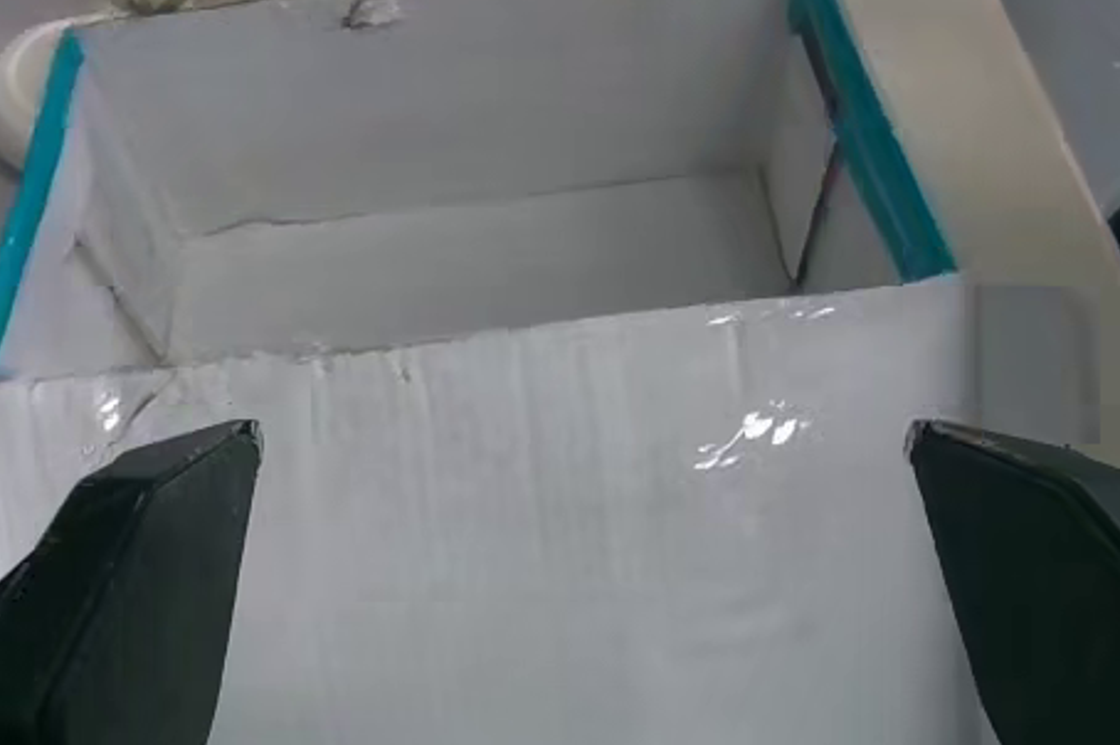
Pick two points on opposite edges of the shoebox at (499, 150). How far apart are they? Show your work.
True span ≈ 22.3 cm
Edges: (16, 209), (878, 104)
Span in pixels = √((878 - 16)² + (209 - 104)²) = 868 px
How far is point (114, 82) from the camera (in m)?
0.293
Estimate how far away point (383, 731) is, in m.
0.216
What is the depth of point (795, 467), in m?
0.207
